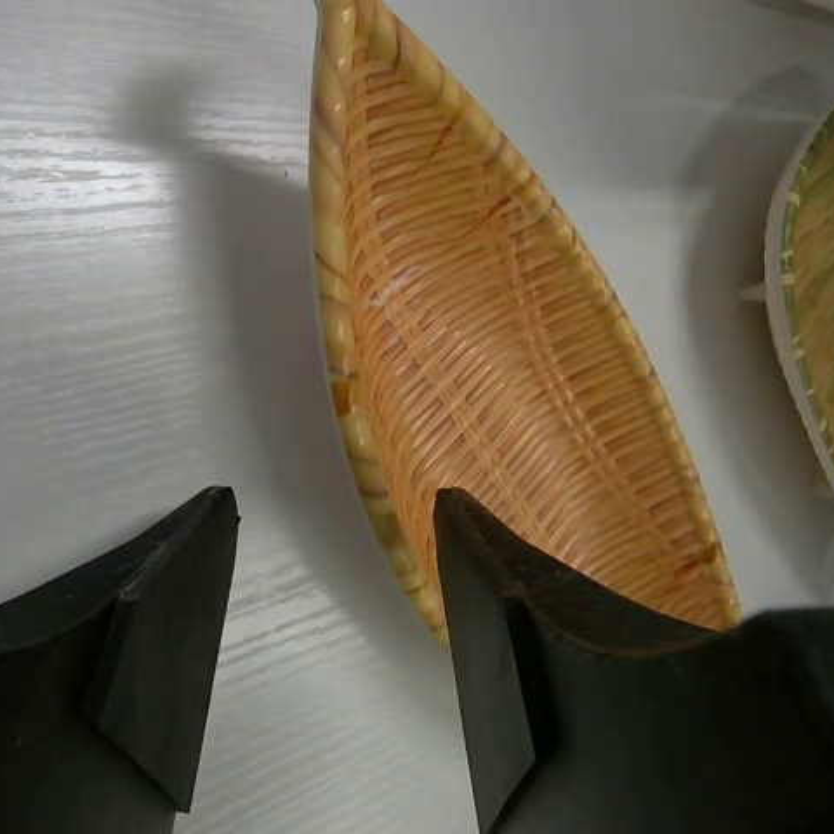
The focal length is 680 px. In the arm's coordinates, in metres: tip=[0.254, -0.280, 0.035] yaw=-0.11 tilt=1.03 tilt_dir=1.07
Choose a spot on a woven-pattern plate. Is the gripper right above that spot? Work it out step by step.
Woven-pattern plate: pixel (490, 369)
Spot straight below the gripper: (280, 493)
Offset right in the picture ≈ 0.061 m
Offset up in the picture ≈ 0.033 m
Picture right, in the arm's axes = (cos(yaw), sin(yaw)) = (cos(-0.11), sin(-0.11)) = (0.994, -0.110)
Picture up, in the arm's axes = (-sin(yaw), cos(yaw)) = (0.110, 0.994)
Move = offset right × picture right + offset up × picture up = 0.061 × (0.994, -0.110) + 0.033 × (0.110, 0.994) = (0.064, 0.026) m
New position = tip + move = (0.254, -0.280) + (0.064, 0.026) = (0.318, -0.254) m
Length of the move = √(0.064² + 0.026²) = 0.069 m
Lined up (within 0.02 m)? 0.069 ≥ 0.02, so no
